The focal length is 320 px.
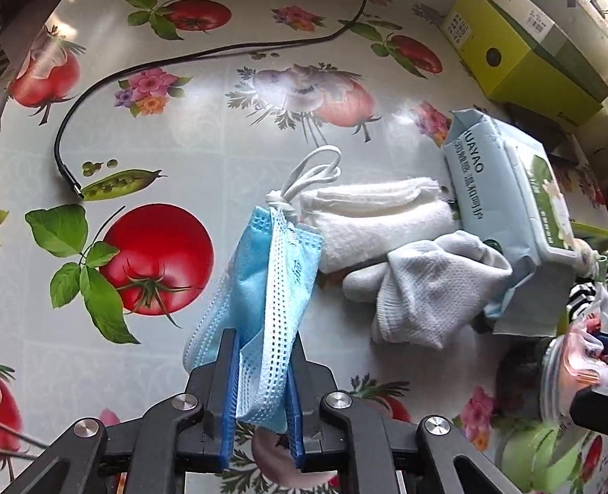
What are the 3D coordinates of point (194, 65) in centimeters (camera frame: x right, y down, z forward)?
(-8.5, -15.1, 22.4)

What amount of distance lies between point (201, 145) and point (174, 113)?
0.04 m

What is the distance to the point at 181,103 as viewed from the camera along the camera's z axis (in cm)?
20.8

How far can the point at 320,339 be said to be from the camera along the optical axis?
0.597 ft

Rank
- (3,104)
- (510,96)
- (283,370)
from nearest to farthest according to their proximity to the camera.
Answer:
1. (283,370)
2. (3,104)
3. (510,96)

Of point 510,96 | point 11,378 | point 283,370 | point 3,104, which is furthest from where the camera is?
point 510,96

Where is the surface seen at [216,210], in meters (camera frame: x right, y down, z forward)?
(-0.053, -0.022, 0.190)

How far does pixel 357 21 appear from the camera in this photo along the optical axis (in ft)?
1.01

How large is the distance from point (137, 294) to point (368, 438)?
147 millimetres

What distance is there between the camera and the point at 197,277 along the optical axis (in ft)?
0.57

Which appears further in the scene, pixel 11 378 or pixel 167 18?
pixel 167 18

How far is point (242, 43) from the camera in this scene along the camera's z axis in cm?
23.9

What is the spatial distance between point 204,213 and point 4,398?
0.18m

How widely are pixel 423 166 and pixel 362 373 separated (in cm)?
16.7

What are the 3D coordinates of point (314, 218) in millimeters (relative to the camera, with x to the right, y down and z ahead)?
(6, -16, 184)

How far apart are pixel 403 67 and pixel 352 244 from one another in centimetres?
23.3

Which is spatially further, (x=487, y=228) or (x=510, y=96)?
(x=510, y=96)

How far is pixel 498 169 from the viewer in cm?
19.8

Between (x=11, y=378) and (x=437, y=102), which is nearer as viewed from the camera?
(x=11, y=378)

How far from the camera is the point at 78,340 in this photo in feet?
0.47

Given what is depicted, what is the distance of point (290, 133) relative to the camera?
0.728 ft

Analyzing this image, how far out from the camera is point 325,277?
0.638 ft

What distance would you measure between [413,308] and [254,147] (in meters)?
0.14
